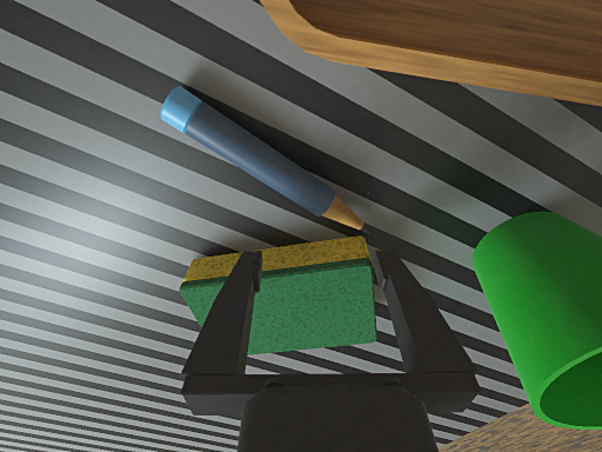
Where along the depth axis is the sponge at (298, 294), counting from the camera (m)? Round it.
0.16 meters
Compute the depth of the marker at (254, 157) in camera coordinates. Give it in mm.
127 millimeters
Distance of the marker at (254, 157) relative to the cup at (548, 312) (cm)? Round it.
13 centimeters
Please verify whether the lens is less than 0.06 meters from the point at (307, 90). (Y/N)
N
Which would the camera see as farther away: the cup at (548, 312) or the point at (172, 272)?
The point at (172, 272)
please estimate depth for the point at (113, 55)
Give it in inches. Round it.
5 inches
